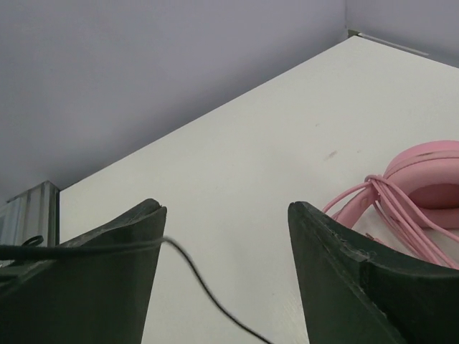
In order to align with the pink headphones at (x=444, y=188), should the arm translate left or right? Going by the photo, right.
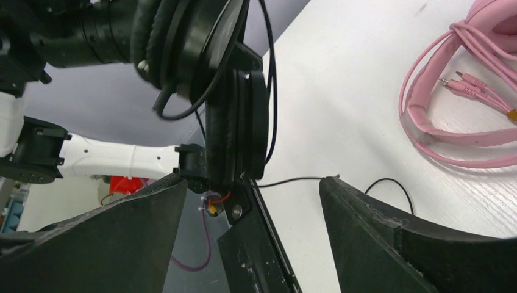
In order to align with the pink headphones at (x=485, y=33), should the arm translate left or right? Going by the photo, right.
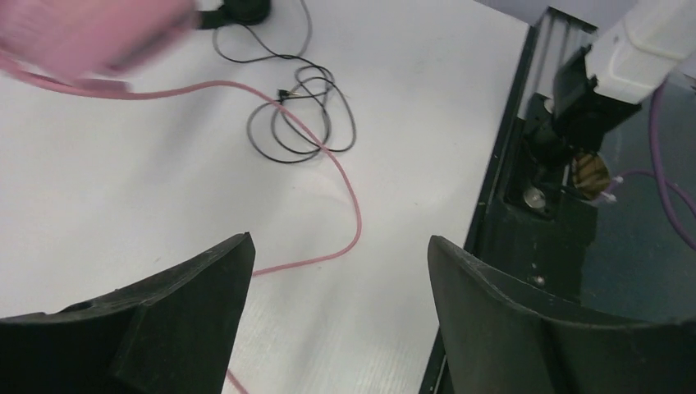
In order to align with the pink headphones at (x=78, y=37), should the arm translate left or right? Going by the photo, left.
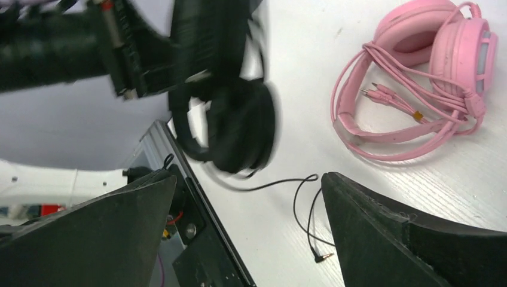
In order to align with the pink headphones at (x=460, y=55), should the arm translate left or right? Going by the photo, right.
